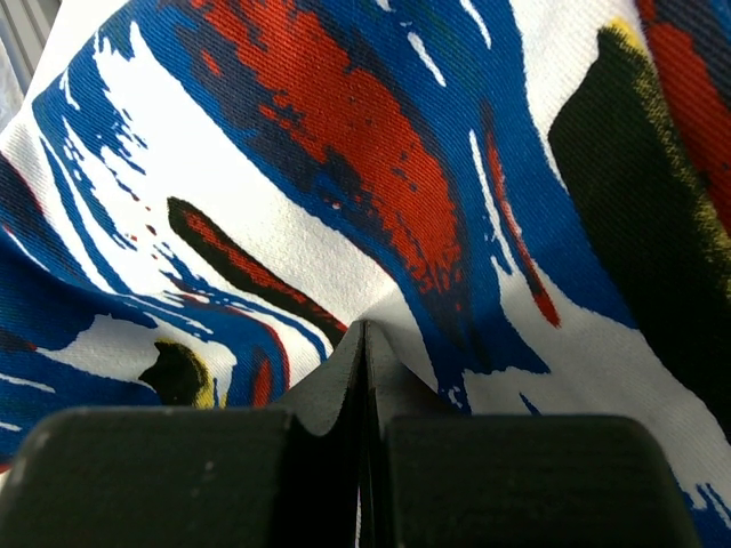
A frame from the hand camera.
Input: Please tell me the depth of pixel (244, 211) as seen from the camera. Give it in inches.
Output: 4.9
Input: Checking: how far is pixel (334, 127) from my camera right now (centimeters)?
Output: 10.9
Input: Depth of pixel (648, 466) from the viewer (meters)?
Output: 0.032
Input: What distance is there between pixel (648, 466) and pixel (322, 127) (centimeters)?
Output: 9.7
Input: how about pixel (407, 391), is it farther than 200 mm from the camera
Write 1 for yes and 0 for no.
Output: 0
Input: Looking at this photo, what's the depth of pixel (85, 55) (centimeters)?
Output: 11.3
